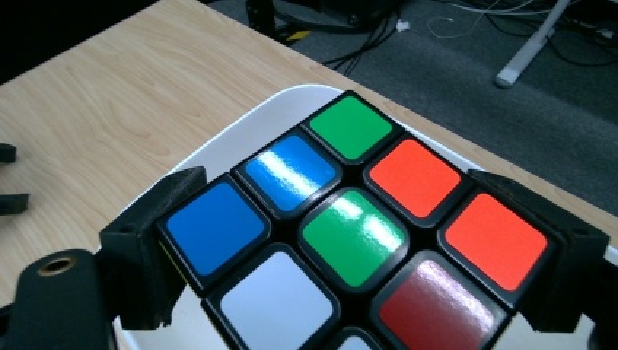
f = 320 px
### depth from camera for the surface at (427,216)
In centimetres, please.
6.9 cm

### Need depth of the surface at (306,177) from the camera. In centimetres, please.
7.5 cm

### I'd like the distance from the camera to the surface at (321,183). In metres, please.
0.074 m

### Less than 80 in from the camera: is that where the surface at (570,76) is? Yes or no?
yes

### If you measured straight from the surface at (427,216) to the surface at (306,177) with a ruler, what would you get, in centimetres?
2.8 cm

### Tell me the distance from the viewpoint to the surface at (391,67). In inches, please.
56.2 in

